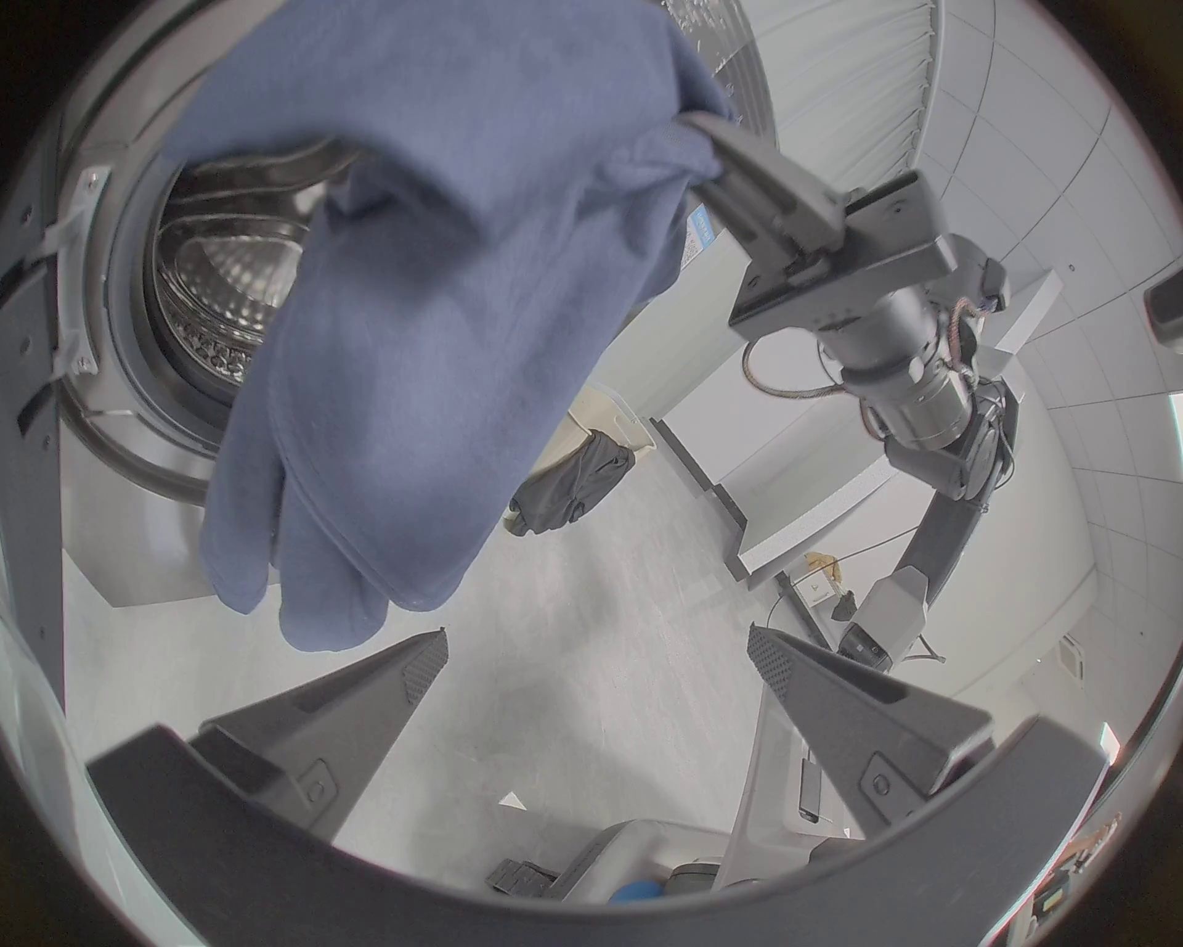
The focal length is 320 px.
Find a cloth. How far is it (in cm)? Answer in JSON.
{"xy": [564, 491], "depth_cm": 68.6}
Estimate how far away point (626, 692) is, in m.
0.709
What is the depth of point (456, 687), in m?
0.469
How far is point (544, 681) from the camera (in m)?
0.593
